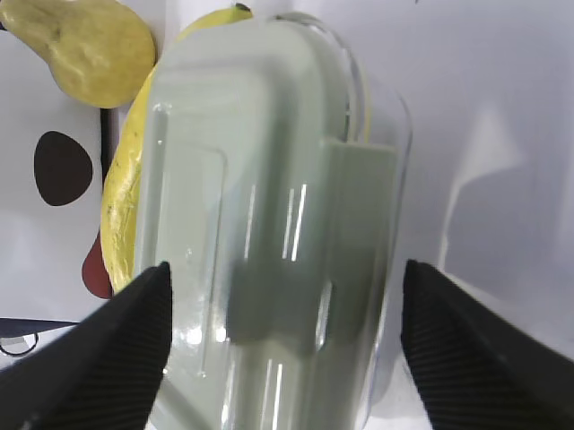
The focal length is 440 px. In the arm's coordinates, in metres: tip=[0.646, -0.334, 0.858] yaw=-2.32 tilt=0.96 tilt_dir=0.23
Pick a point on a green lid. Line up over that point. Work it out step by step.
Green lid: pixel (269, 178)
Where the gripper would land: (284, 290)
Offset right in the picture ≈ 0.013 m (measured parallel to the ground, though from here the point appears left of the landing spot)
Offset up in the picture ≈ 0.029 m
Picture right, in the arm's axes = (cos(yaw), sin(yaw)) = (cos(-2.32), sin(-2.32)) = (-0.681, -0.732)
Picture up, in the arm's axes = (-sin(yaw), cos(yaw)) = (0.732, -0.681)
Move = offset right · picture right + offset up · picture up = 0.013 · (-0.681, -0.732) + 0.029 · (0.732, -0.681) = (0.012, -0.029) m
New position = tip + move = (0.646, -0.334) + (0.012, -0.029) = (0.658, -0.363) m
Distance to move = √(0.012² + (-0.029)²) = 0.031 m
Lined up before the move (within 0.02 m)? 0.031 ≥ 0.02, so no
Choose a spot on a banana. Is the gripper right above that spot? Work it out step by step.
Banana: pixel (120, 196)
Where the gripper would land: (284, 290)
Offset right in the picture ≈ -0.157 m
Offset up in the picture ≈ 0.032 m
Picture right, in the arm's axes = (cos(yaw), sin(yaw)) = (cos(-2.32), sin(-2.32)) = (-0.681, -0.732)
Picture up, in the arm's axes = (-sin(yaw), cos(yaw)) = (0.732, -0.681)
Move = offset right · picture right + offset up · picture up = -0.157 · (-0.681, -0.732) + 0.032 · (0.732, -0.681) = (0.130, 0.093) m
New position = tip + move = (0.646, -0.334) + (0.130, 0.093) = (0.776, -0.241) m
Distance to move = √(0.130² + 0.093²) = 0.160 m
Lined up (within 0.02 m)? 0.160 ≥ 0.02, so no
